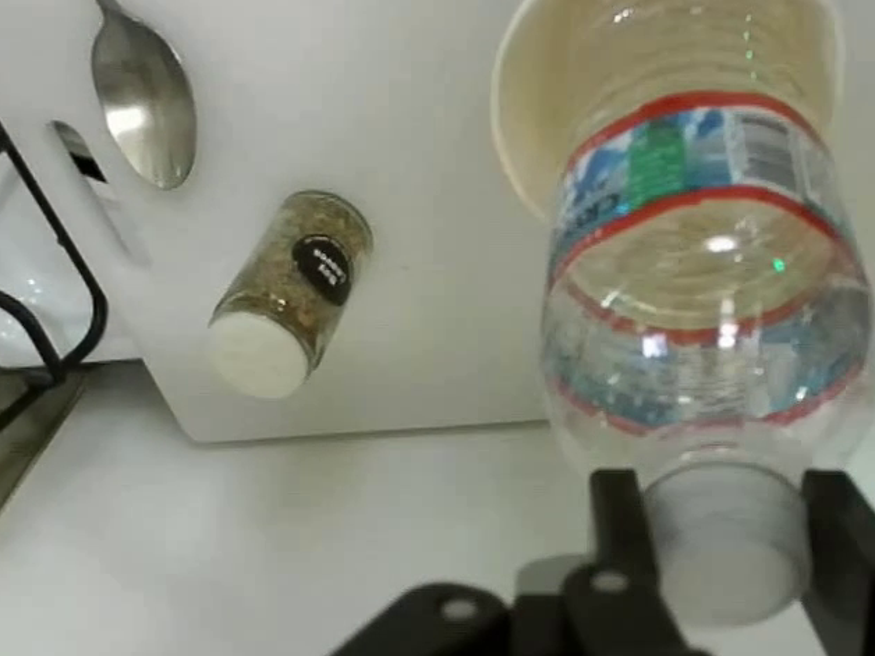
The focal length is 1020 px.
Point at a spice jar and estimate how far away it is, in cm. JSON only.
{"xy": [289, 293], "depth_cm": 38.1}
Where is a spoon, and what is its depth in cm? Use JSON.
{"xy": [145, 95], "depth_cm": 39.5}
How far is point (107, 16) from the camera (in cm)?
38.5
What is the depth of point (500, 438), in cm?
50.4
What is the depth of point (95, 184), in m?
0.447
